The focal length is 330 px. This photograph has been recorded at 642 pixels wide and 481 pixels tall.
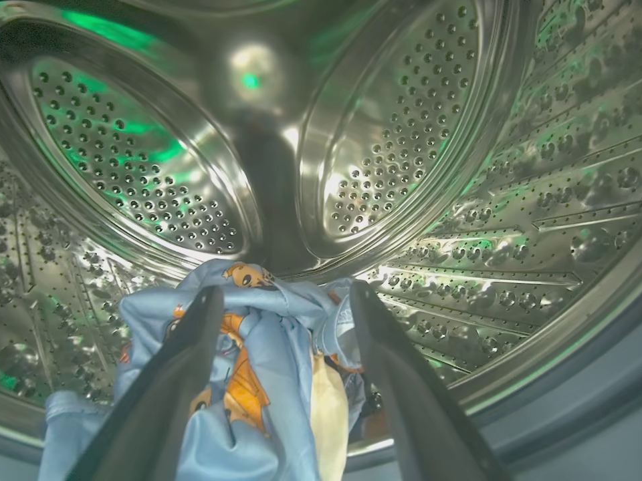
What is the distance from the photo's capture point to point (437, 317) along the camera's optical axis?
0.314 meters

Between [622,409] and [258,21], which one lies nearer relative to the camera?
[622,409]

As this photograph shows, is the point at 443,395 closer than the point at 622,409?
Yes

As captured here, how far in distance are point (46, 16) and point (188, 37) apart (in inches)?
4.81

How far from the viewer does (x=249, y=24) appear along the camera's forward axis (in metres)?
0.300

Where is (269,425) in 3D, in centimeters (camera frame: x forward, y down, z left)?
(13.3, 7.9, 2.1)

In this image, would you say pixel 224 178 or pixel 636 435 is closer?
pixel 636 435

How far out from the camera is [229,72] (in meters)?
0.327

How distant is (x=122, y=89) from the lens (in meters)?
0.327

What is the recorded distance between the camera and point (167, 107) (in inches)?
13.50

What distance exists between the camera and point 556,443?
4.47 inches

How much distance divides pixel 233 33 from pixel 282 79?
0.061 meters

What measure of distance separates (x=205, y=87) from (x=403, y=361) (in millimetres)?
347

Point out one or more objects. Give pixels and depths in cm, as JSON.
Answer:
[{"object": "light blue clothes", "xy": [261, 374], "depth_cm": 13.9}]

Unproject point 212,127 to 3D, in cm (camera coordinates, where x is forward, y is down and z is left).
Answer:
(35.6, -12.4, 11.8)

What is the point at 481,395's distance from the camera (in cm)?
14.6

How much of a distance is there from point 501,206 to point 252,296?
0.262 meters

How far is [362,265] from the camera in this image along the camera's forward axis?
16.03 inches
